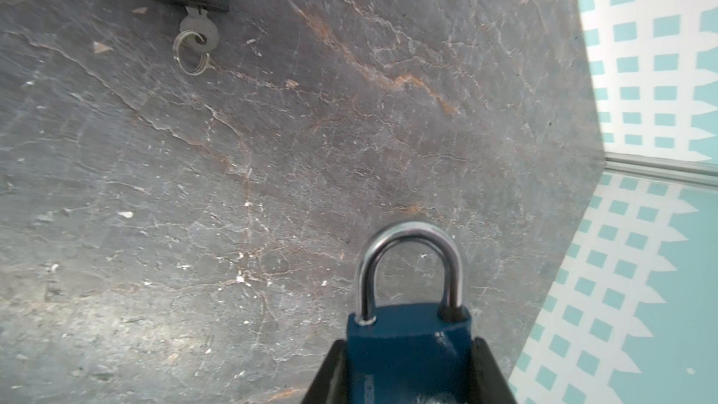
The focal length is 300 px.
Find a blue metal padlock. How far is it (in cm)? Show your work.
Position in the image: (411, 344)
Endpoints: (347, 334), (470, 329)
Size in pixels = √((470 - 347)² + (334 - 329)²) = 123 px
Physical size ≈ 3.5 cm
Depth = focal length × physical size / size in pixels = 300 × 3.5 / 123 = 8.5 cm
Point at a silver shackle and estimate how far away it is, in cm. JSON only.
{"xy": [408, 231], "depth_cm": 8.6}
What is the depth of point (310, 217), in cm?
22.4
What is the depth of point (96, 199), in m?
0.148
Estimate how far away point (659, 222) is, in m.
0.584
